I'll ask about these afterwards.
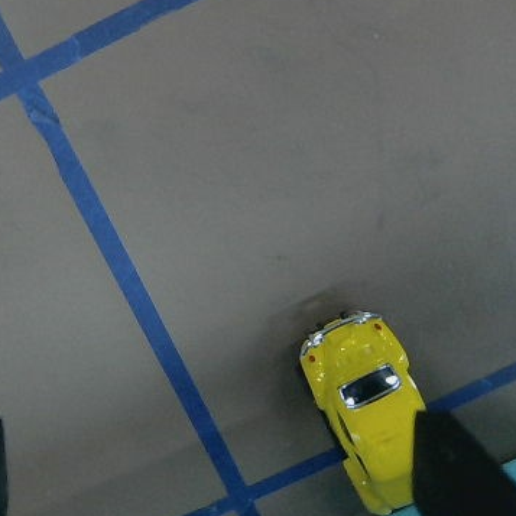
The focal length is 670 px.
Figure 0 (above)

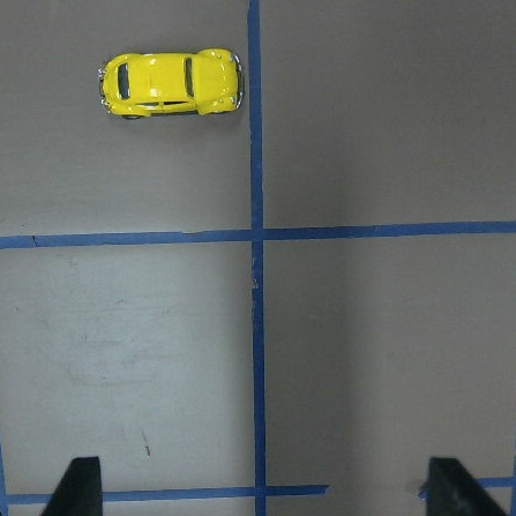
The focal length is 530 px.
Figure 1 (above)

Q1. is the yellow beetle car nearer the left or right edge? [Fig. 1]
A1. left

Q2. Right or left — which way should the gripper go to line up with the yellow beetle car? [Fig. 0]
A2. right

